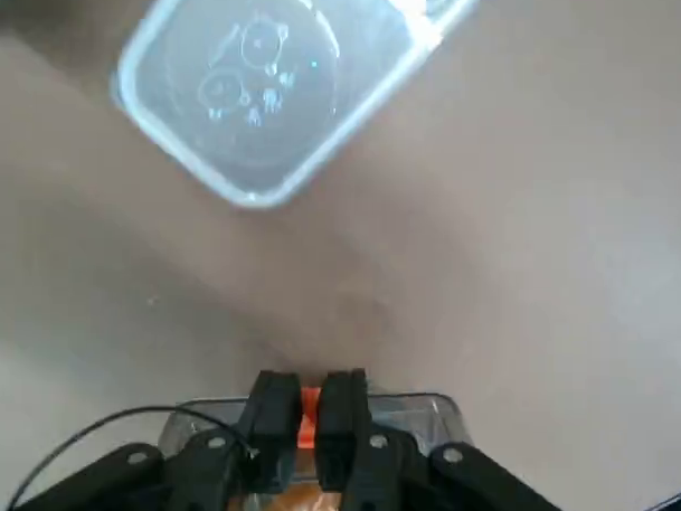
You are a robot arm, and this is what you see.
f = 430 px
1. Which is nearer to the camera, would you say: pixel (550, 475) or pixel (542, 221)?
pixel (542, 221)
2. Which is nearer to the camera, would you say: pixel (363, 12) or pixel (462, 338)?
pixel (363, 12)
3. Can you tell how far pixel (347, 257) is from the camera?
roughly 27.9 cm
4. How far does pixel (648, 285) sit from pixel (550, 475)?
roughly 19.1 cm
5. In this picture, how far from the camera is pixel (195, 323)?
roughly 29.8 cm
6. What's the distance to pixel (648, 285) from the camera position?
roughly 29.3 cm
